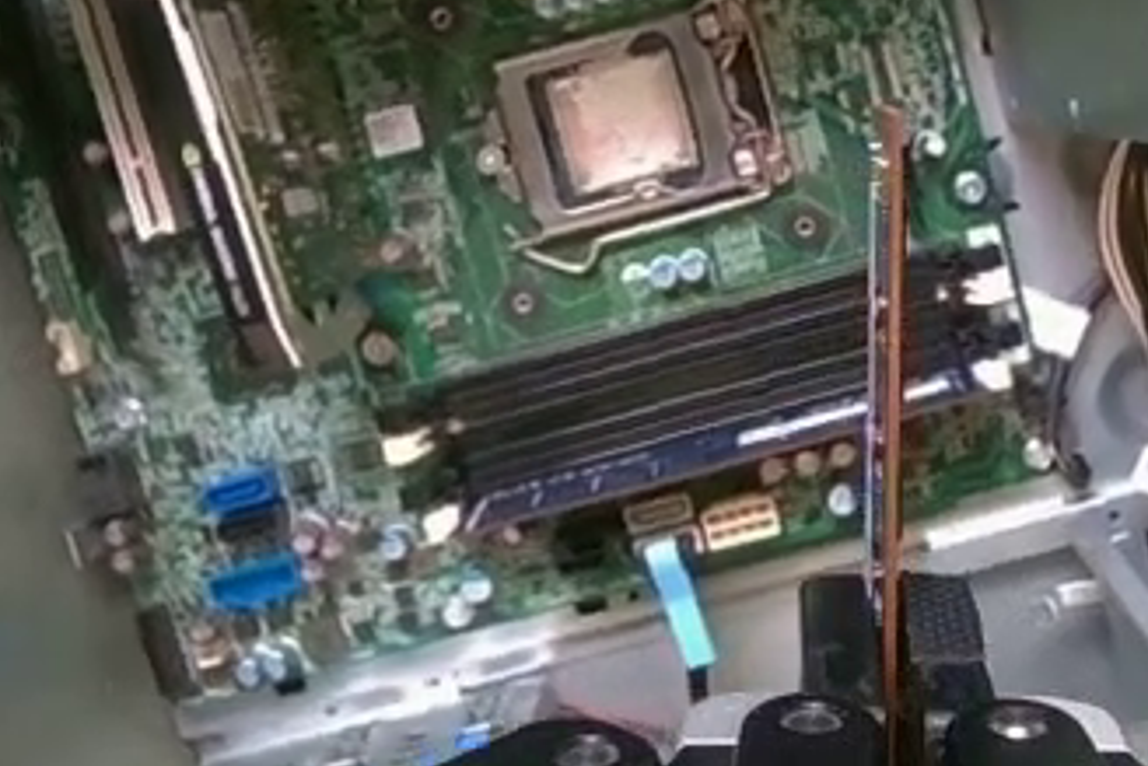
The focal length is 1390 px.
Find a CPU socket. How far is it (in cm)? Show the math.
Pixel: (642, 120)
Endpoints: (507, 154), (765, 87)
Apparent span = sqrt((765 - 507)^2 + (154 - 87)^2) = 267 px
Real span: about 6.7 cm
Distance = focal length * real span / apparent span = 1390 * 6.7 / 267 = 34.9 cm
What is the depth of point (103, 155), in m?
0.339
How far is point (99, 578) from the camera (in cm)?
34.9
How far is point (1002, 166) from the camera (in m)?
0.367
